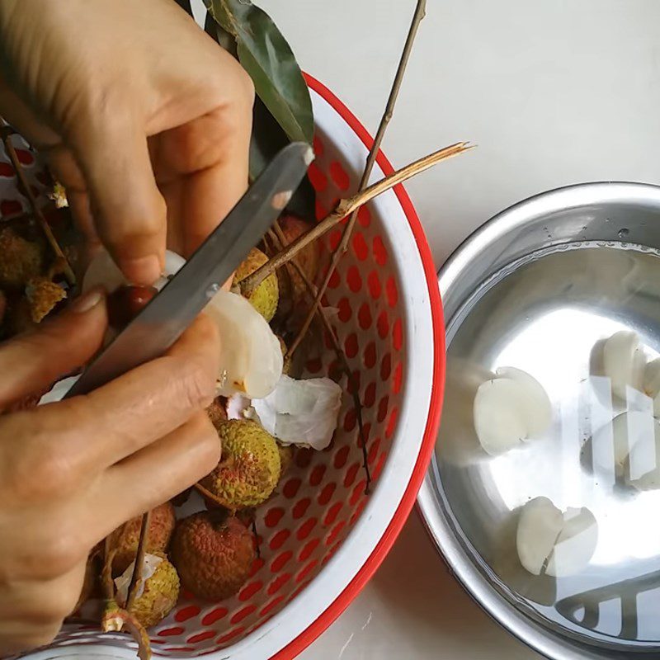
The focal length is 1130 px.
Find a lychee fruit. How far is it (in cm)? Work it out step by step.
Position in the image: (244, 465)
Opposite edges: (238, 509), (251, 420)
Span in the image = √((251 − 238)² + (509 − 420)²) = 90 px
True span ≈ 3.7 cm
Depth = focal length × true span / span in the image = 1130 × 3.7 / 90 = 46.5 cm
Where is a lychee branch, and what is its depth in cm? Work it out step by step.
Position in the image: (338, 351)
Opposite edges: (276, 220), (368, 492)
Span in the image = √((368 − 276)² + (492 − 220)²) = 287 px
True span ≈ 12.0 cm
Depth = focal length × true span / span in the image = 1130 × 12.0 / 287 = 47.2 cm
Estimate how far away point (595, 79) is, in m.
0.595
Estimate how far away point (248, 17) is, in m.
0.435
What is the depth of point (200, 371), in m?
0.337
